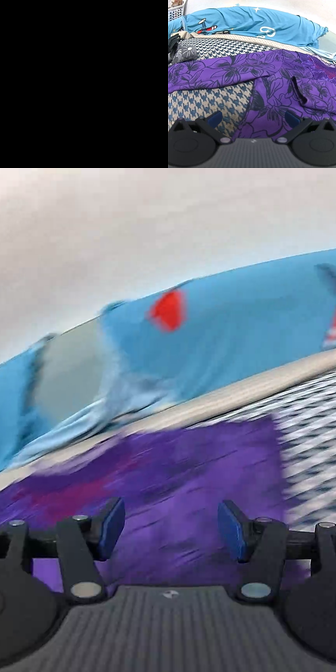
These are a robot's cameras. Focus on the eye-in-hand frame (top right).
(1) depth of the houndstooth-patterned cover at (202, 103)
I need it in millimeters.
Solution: Close to 192 millimeters.
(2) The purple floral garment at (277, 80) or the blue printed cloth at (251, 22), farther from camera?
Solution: Farther: the blue printed cloth
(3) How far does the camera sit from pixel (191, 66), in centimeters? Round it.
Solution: Pixel (191, 66) sits about 25 centimeters away.
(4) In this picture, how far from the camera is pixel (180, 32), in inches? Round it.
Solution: That's 17 inches.
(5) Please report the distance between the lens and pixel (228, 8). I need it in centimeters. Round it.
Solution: Pixel (228, 8) sits about 39 centimeters away.
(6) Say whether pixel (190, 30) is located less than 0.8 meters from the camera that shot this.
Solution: Yes.
